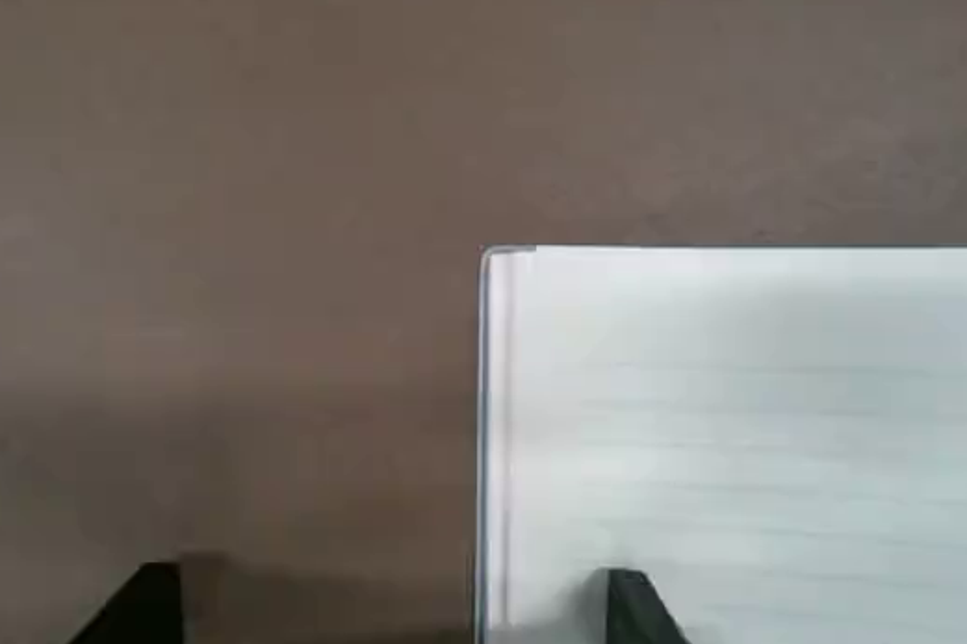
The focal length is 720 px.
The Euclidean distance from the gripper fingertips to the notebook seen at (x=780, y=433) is 8.5 centimeters.
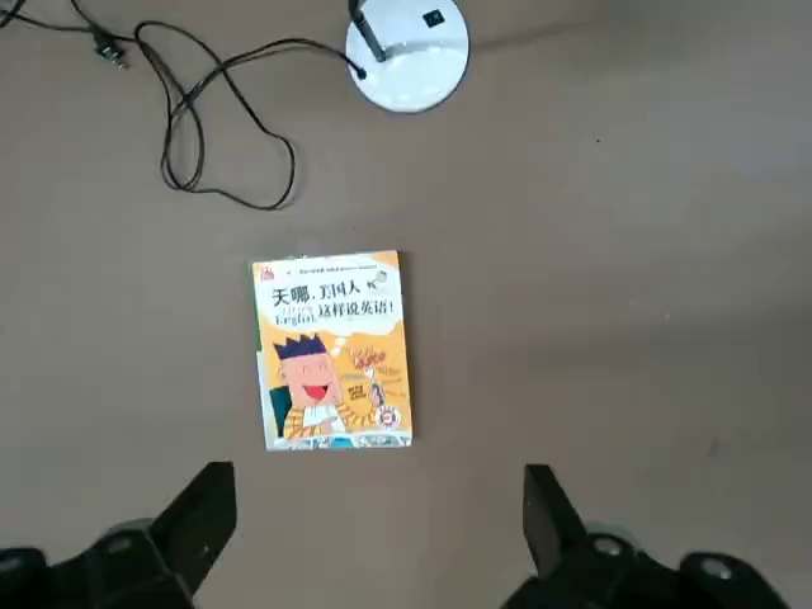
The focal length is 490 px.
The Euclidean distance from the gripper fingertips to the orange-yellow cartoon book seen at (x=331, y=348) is 44.6 centimeters.
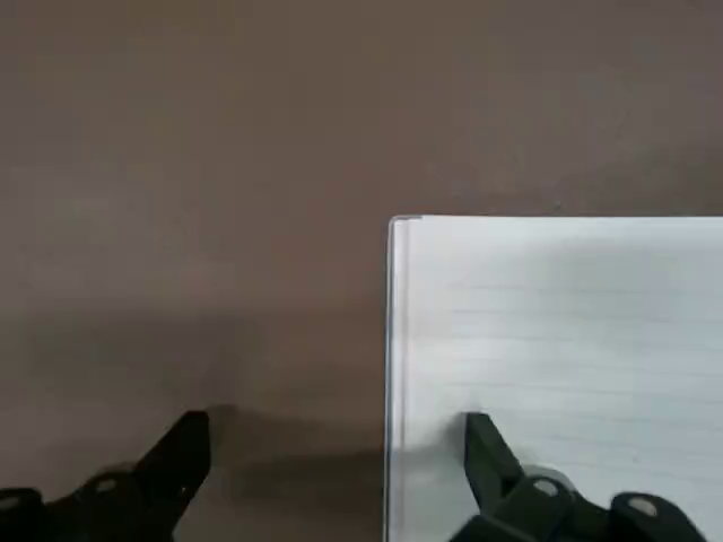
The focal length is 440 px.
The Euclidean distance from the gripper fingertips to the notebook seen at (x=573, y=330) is 8.5 centimeters.
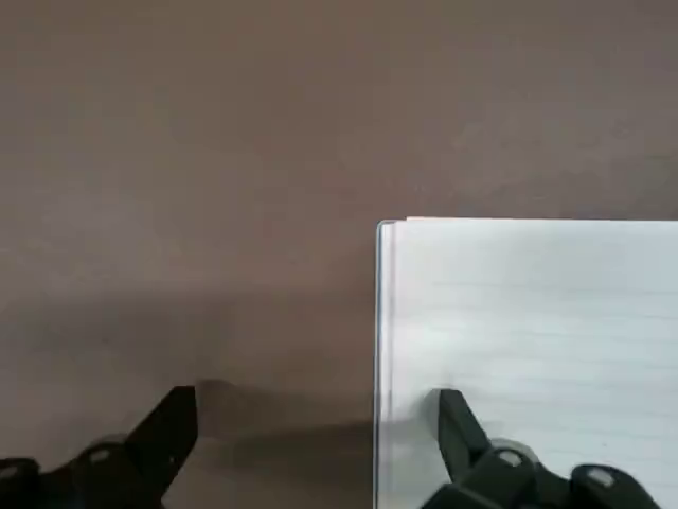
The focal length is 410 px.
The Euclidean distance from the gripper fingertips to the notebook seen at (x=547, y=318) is 8.8 centimeters.
